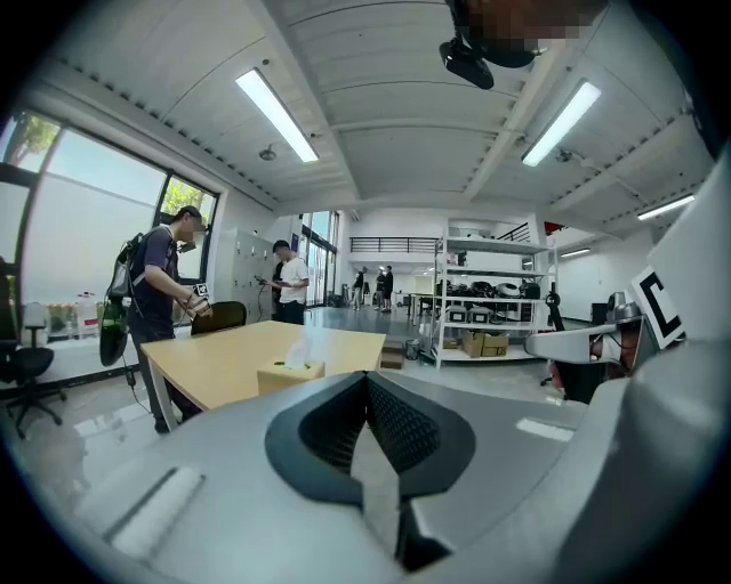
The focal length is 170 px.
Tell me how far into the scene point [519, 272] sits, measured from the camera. 1.96 meters
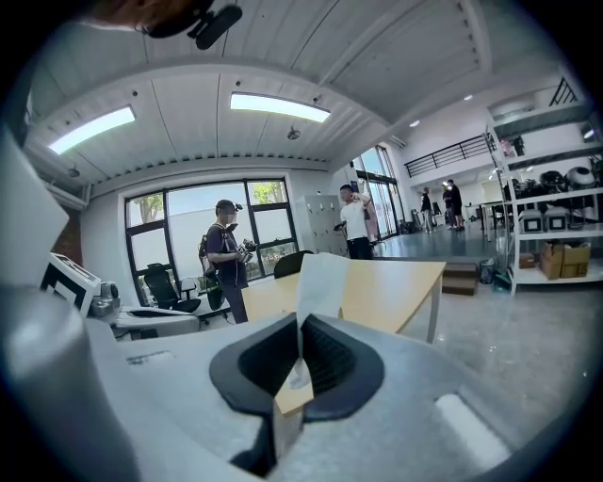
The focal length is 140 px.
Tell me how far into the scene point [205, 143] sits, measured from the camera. 1.72 meters
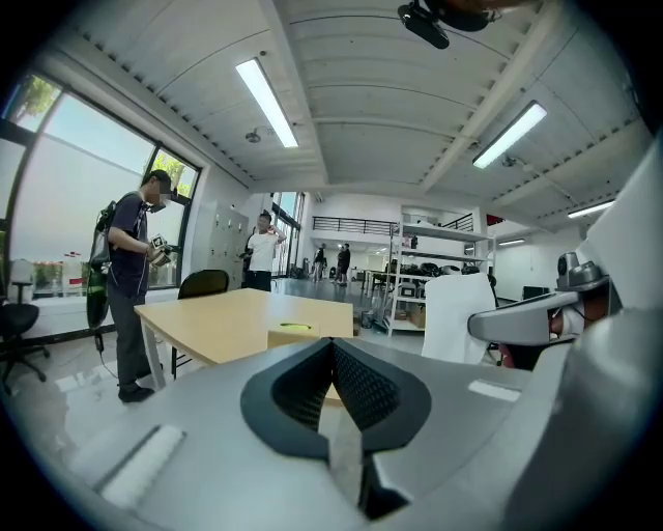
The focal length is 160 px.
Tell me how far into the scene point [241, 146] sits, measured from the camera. 1.99 meters
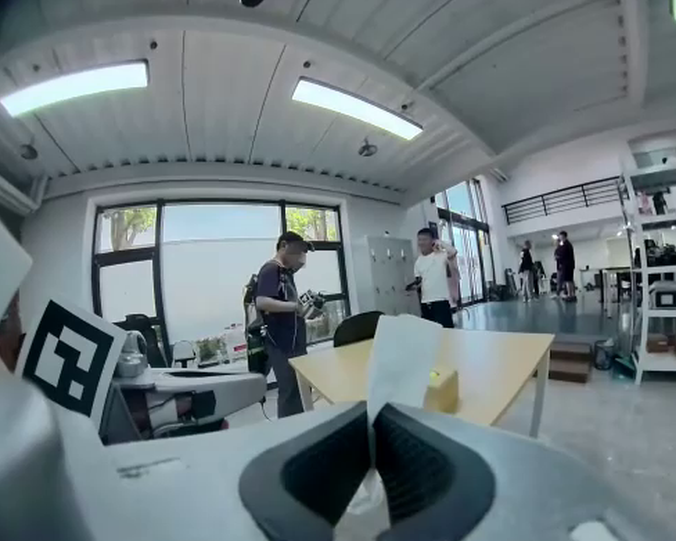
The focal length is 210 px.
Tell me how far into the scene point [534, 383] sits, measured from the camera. 1.21 meters
